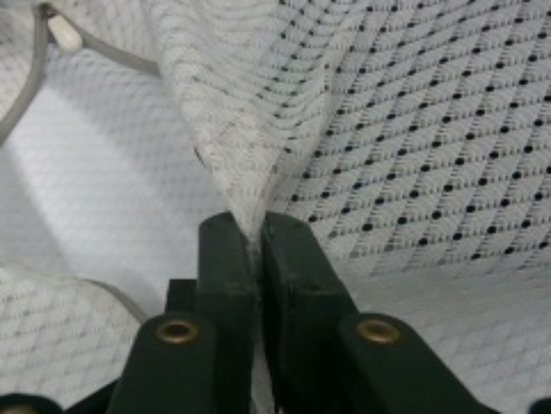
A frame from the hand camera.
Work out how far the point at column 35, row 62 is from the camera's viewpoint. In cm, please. about 22.5 centimeters
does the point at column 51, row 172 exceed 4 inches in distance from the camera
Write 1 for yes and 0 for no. 1
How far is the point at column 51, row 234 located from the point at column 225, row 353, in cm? about 14.7 centimeters
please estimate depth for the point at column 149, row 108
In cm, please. about 21.4 centimeters
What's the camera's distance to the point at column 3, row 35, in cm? about 22.7 centimeters
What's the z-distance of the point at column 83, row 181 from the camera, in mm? about 206 millimeters
